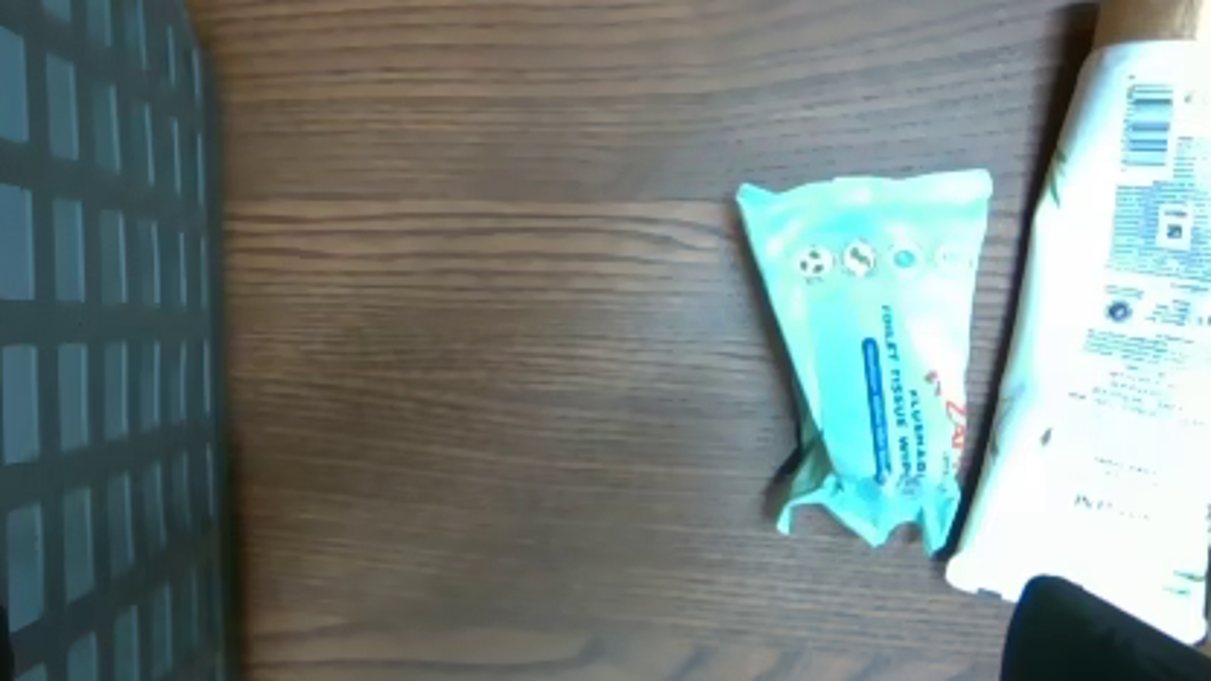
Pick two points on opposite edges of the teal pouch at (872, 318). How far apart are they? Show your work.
Physical size ≈ 12.1 cm
Opposite edges: (863, 177), (887, 537)
Apparent size = √((887 - 863)² + (537 - 177)²) = 361 px
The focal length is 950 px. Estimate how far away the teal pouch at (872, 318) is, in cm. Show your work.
Distance = focal length · physical size / apparent size = 950 · 12.1 / 361 = 31.8 cm
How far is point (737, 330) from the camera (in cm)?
34.7
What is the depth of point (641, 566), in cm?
35.0
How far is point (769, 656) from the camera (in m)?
0.342
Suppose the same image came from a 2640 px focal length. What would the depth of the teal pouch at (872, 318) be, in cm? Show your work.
Distance = focal length · physical size / apparent size = 2640 · 12.1 / 361 = 88.5 cm
